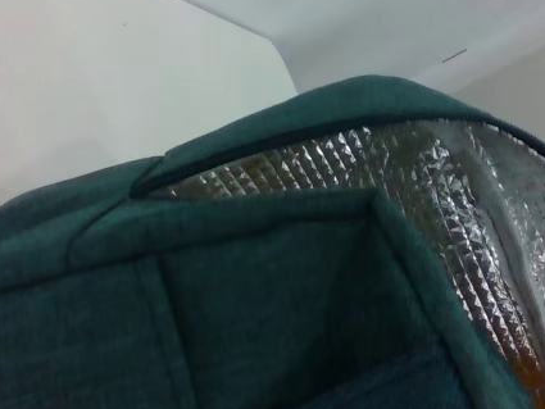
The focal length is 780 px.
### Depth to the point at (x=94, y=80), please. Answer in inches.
About 16.6 in

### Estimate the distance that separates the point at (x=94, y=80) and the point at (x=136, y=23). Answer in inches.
About 3.8 in

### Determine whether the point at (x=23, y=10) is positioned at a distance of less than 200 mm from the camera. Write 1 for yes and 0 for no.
0

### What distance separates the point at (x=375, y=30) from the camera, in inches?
About 33.9 in

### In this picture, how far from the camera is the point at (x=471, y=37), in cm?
About 104.4 cm

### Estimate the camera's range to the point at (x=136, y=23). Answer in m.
About 0.504 m

